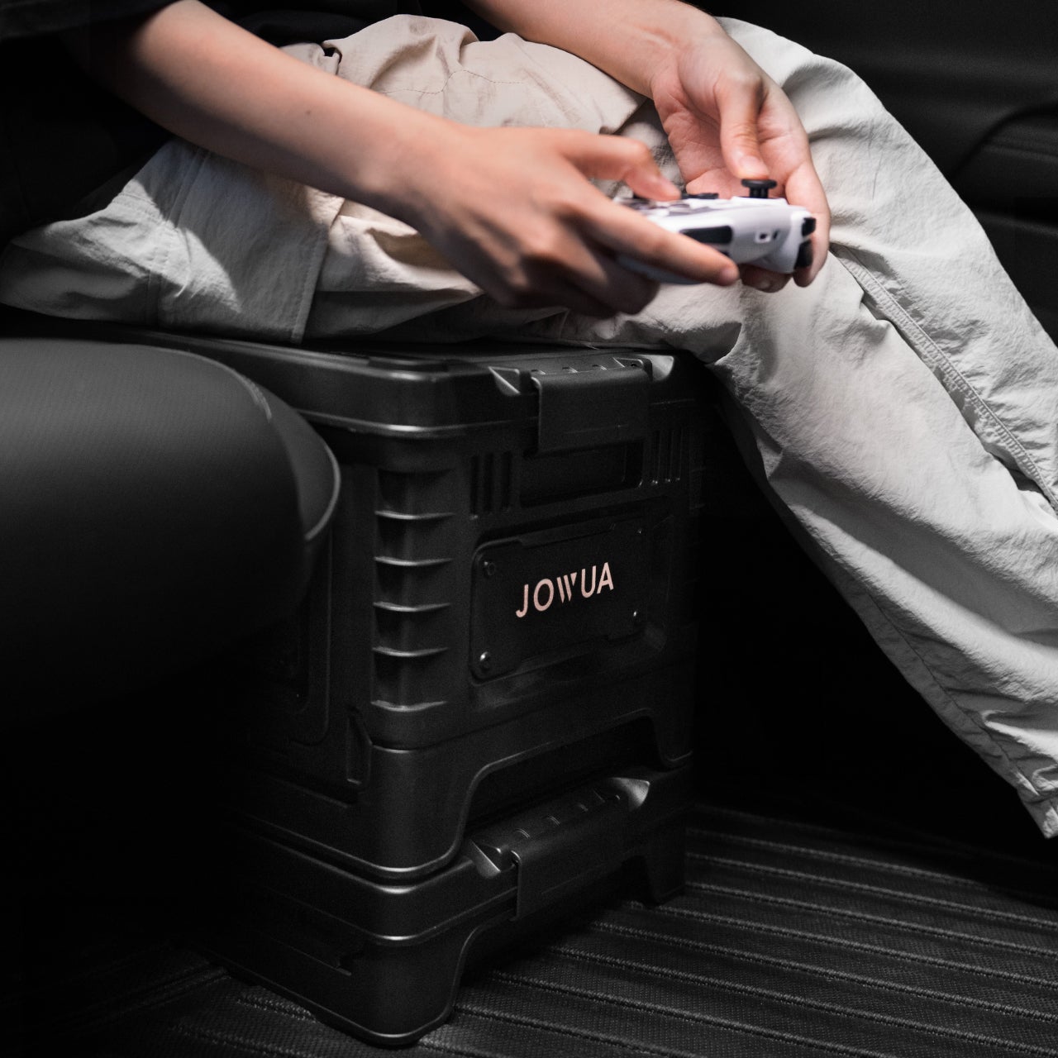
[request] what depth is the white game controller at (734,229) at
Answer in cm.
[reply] 95.5
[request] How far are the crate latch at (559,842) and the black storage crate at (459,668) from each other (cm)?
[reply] 14.2
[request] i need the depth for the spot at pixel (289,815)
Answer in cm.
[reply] 112.1
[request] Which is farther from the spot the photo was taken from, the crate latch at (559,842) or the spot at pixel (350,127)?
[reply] crate latch at (559,842)
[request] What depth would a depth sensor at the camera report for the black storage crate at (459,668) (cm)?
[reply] 107.5
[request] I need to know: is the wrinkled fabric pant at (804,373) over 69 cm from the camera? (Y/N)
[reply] Y
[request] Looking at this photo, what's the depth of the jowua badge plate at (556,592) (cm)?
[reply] 112.1
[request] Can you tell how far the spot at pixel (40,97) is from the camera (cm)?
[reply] 104.5
